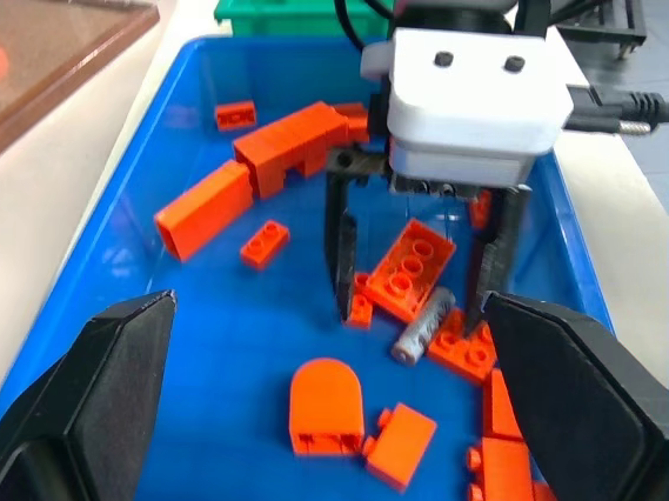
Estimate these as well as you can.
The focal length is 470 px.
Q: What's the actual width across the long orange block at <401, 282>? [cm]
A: 2.8
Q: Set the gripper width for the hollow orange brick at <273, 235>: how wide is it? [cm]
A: 1.6
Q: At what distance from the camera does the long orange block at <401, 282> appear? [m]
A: 0.234
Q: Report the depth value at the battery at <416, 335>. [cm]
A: 21.8
